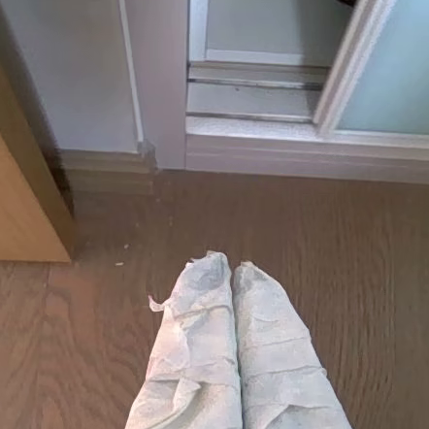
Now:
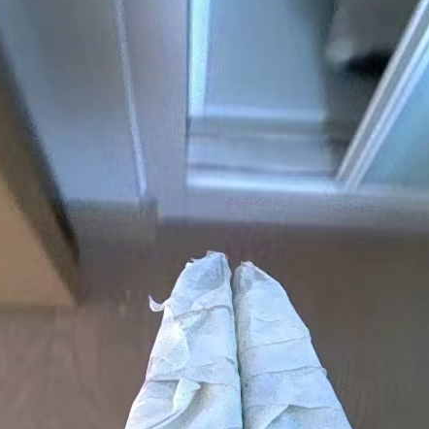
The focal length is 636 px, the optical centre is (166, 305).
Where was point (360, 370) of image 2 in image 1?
[365, 327]
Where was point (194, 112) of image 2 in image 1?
[195, 57]
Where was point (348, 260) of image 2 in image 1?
[354, 213]
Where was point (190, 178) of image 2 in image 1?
[190, 126]
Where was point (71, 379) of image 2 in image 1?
[66, 337]
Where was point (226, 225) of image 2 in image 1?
[225, 176]
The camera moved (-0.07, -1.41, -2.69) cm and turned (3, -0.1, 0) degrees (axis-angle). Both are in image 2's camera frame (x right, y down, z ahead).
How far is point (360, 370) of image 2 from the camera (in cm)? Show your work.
In image 1: (365, 327)
Lens distortion: small
With the camera's turn undone = (365, 327) rotated by (-3, 0.1, 0) degrees = (367, 360)
Disparity in y = 360 - 370 = -10 px
Pixels from centre = 360 - 305 = 55 px
Depth = (focal length * move down - pixels from centre * move ahead) / disparity = (636 * (-1.41) - 55 * (-2.69)) / (-10) = (-896.76 - (-147.95)) / (-10) = -748.81 / (-10) = 74.9 cm
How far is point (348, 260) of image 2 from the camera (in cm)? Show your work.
In image 1: (354, 213)
Lens distortion: small
With the camera's turn undone = (354, 213) rotated by (-3, 0.1, 0) degrees = (354, 247)
Disparity in y = 247 - 260 = -13 px
Pixels from centre = 247 - 305 = -58 px
Depth = (focal length * move down - pixels from centre * move ahead) / disparity = (636 * (-1.41) - (-58) * (-2.69)) / (-13) = (-896.76 - 156.02) / (-13) = -1052.78 / (-13) = 81.0 cm
